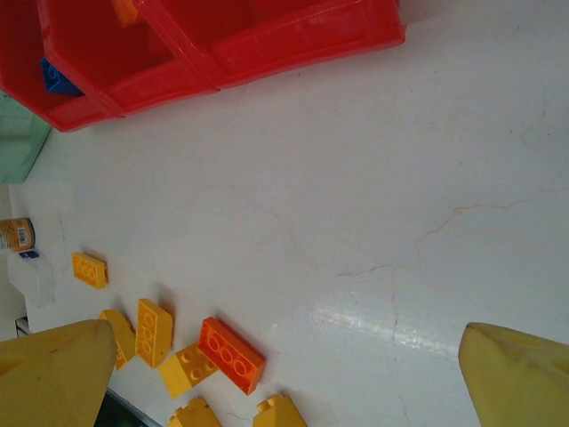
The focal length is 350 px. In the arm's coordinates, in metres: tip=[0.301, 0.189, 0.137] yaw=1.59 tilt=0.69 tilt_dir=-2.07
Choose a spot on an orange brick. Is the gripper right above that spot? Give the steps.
Orange brick: pixel (222, 346)
Where the gripper would land: (418, 248)
Offset right in the picture ~ -0.150 m
Offset up in the picture ~ -0.104 m
Picture right, in the arm's axes = (cos(yaw), sin(yaw)) = (cos(1.59), sin(1.59)) = (-0.019, 1.000)
Picture up, in the arm's axes = (-sin(yaw), cos(yaw)) = (-1.000, -0.019)
Move = offset right * picture right + offset up * picture up = -0.150 * (-0.019, 1.000) + (-0.104) * (-1.000, -0.019) = (0.107, -0.148) m
Target = tip + move = (0.301, 0.189) + (0.107, -0.148) = (0.408, 0.041) m
Length of the move = sqrt(0.107**2 + (-0.148)**2) = 0.183 m
Lined up (within 0.02 m)? 0.183 >= 0.02, so no
